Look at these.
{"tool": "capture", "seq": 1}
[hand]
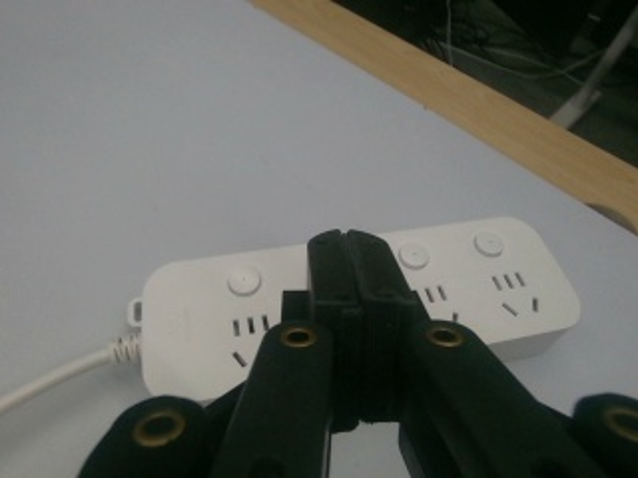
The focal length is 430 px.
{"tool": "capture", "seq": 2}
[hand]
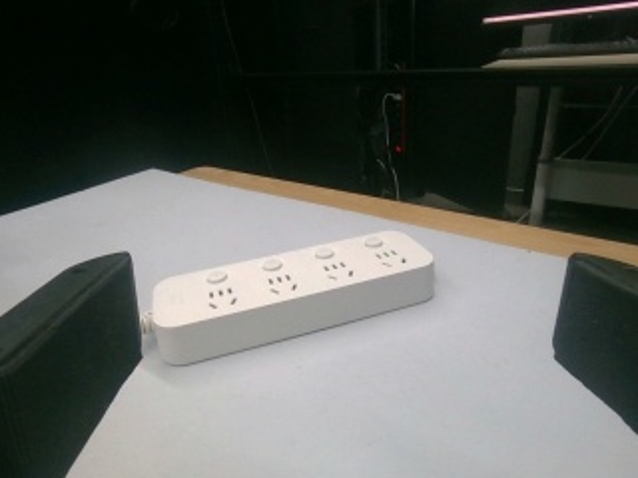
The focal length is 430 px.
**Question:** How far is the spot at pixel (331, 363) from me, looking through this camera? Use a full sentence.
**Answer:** The distance from the camera to the spot at pixel (331, 363) comes out to 273 millimetres.

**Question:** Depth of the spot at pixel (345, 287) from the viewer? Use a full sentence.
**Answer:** The estimated depth of the spot at pixel (345, 287) from the camera is 299 millimetres.

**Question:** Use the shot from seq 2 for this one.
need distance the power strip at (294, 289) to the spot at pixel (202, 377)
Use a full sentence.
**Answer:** A string stretched from the power strip at (294, 289) to the spot at pixel (202, 377) would measure 82 millimetres.

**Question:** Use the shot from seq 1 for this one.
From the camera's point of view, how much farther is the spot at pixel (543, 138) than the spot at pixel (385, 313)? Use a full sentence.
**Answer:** The spot at pixel (543, 138) is farther from the camera than the spot at pixel (385, 313) by 298 millimetres.

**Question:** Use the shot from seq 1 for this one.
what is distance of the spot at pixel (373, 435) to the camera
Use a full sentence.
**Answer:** The z-distance from the camera to the spot at pixel (373, 435) is 198 millimetres.

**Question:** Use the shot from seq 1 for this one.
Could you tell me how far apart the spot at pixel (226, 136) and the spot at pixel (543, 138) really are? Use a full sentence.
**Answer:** The Euclidean distance from the spot at pixel (226, 136) to the spot at pixel (543, 138) measures 264 millimetres.

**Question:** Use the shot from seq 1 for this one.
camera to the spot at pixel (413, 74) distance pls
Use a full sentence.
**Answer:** The spot at pixel (413, 74) sits 410 millimetres from the camera.

